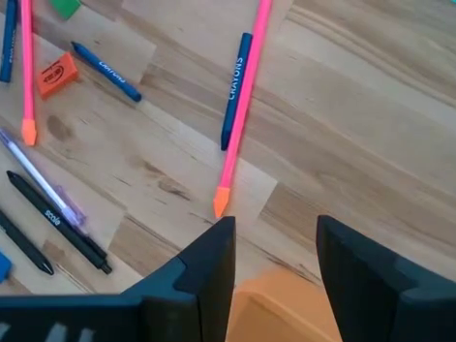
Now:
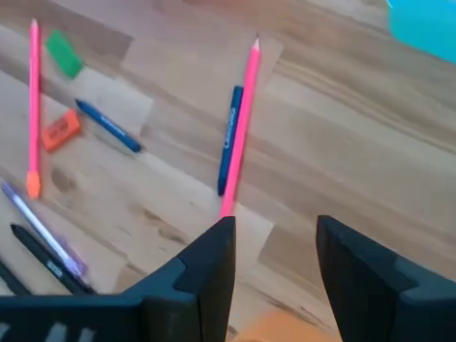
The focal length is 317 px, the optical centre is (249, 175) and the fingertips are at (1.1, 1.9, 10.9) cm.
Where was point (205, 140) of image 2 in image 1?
[209, 91]
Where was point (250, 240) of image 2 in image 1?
[252, 196]
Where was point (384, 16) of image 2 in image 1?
out of view
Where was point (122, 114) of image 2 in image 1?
[122, 60]
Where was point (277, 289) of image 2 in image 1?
[277, 246]
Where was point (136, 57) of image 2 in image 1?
out of view
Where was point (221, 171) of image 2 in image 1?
[225, 124]
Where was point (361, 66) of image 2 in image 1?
[381, 15]
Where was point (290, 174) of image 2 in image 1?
[298, 131]
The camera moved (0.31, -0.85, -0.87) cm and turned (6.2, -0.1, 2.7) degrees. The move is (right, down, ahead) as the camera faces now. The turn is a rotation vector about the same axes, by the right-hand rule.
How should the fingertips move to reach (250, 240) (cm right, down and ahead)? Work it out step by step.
Match in image 1: (252, 196)
Lens distortion: small
With the camera's turn undone = (252, 196) rotated by (-6.2, 0.1, -2.7) degrees = (254, 231)
Shift in y = 231 - 240 = -9 px, too small to triangulate
Depth by eye ≈ 24.8 cm
Right of the camera = (x - centre x) * depth / focal length = (250 - 249) * 24.8 / 317 = 0.1 cm
Down from the camera = (y - centre y) * depth / focal length = (240 - 175) * 24.8 / 317 = 5.1 cm
From the fingertips = (right, down, depth) - fingertips = (0.1, 5.1, 24.8) - (1.1, 1.9, 10.9) = (-1.0, 3.2, 13.9) cm
Between the fingers? no
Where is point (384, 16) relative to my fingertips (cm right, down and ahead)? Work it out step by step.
Match in image 1: out of view, so can't triangulate
Depth by eye ≈ 23.1 cm
Right of the camera ≈ 10.0 cm
Down from the camera ≈ -11.7 cm
From the fingertips = (right, down, depth) - fingertips = (10.0, -11.7, 23.1) - (1.1, 1.9, 10.9) = (8.9, -13.6, 12.2) cm
Between the fingers? no
